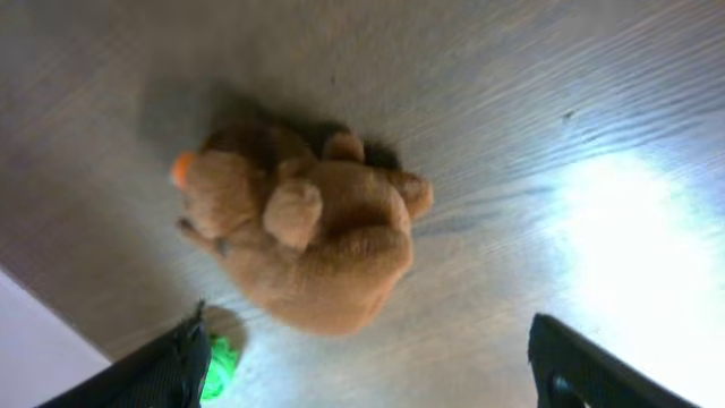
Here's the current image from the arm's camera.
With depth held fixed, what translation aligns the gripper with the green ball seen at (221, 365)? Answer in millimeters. 101 millimetres left; 148 millimetres down.
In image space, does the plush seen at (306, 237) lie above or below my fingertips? Above.
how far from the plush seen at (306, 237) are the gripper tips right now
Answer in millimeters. 64 millimetres.
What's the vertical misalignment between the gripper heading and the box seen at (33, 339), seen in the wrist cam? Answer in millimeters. 149 millimetres down.
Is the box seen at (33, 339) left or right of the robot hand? Left.
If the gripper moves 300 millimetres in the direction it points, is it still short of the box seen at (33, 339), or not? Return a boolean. False
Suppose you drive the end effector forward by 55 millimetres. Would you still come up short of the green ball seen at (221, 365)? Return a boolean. True
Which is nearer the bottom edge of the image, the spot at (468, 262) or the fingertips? The fingertips.
